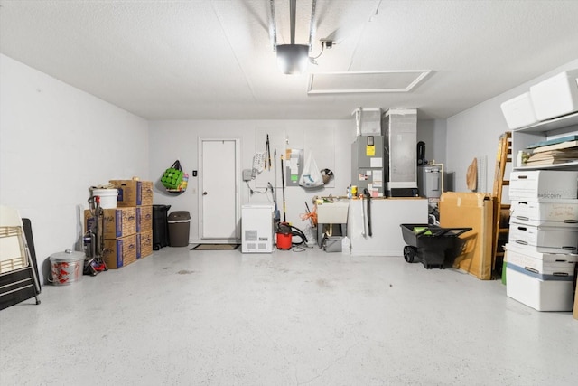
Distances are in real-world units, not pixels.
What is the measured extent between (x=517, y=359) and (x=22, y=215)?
4787mm

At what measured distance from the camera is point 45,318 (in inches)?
97.6

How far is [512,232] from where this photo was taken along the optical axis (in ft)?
9.74

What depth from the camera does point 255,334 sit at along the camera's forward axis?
2.19 meters

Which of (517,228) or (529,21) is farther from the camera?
(517,228)

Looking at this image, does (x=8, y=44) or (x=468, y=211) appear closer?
(x=8, y=44)

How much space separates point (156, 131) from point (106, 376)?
5.11m

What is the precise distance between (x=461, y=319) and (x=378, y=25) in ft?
8.64

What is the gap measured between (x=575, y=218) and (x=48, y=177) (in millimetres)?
5748

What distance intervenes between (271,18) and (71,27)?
1727 mm

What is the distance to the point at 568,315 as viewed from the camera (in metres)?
2.54

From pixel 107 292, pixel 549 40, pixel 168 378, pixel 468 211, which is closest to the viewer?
pixel 168 378

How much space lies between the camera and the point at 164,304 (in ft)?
9.13

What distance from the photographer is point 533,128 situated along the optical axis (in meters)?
3.09

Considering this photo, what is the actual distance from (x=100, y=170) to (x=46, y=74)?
4.97 ft

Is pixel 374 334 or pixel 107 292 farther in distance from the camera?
pixel 107 292

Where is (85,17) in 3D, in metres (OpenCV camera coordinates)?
(-1.64, -1.41, 2.26)

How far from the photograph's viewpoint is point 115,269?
4.01 m

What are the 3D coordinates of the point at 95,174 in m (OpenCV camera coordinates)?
(-3.01, -0.29, 4.37)

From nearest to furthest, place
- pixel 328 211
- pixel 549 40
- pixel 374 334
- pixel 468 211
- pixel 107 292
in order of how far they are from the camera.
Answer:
pixel 374 334, pixel 549 40, pixel 107 292, pixel 468 211, pixel 328 211

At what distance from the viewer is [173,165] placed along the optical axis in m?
5.80

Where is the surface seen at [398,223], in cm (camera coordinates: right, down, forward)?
(186, 52, 476)

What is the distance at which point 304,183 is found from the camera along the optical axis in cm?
569
